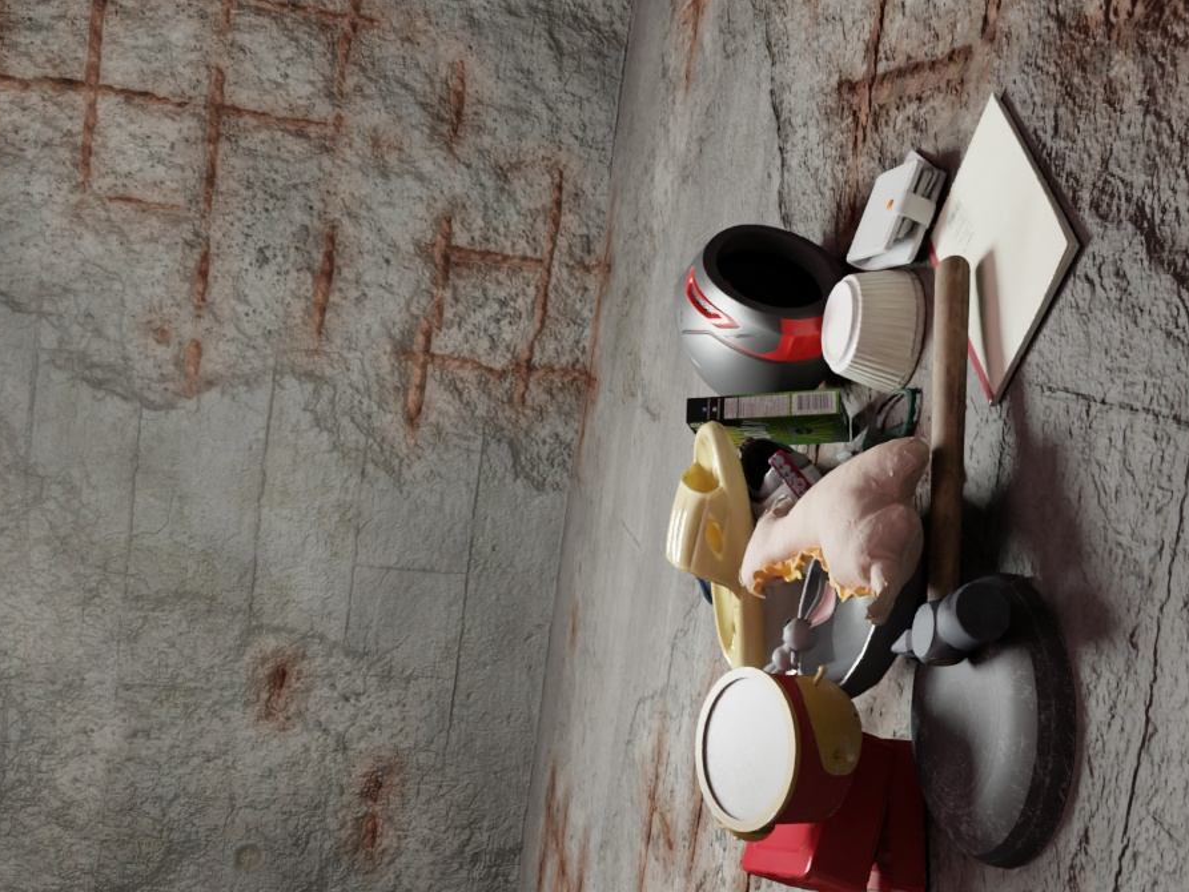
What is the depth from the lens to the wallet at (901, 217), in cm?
109.7
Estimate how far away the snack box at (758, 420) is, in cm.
119.1
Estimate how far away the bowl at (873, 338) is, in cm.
111.1
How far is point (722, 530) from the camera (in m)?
1.128
